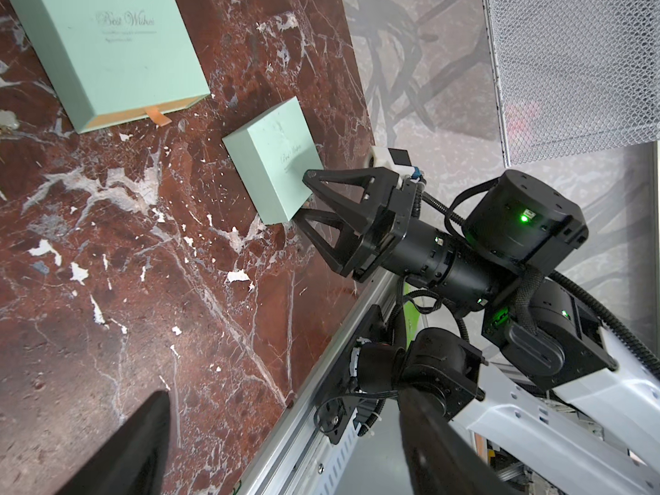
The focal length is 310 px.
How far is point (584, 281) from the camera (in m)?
0.53
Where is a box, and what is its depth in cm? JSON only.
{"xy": [98, 11], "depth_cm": 18.4}
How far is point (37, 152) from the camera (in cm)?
18.5
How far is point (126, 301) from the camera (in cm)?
21.6
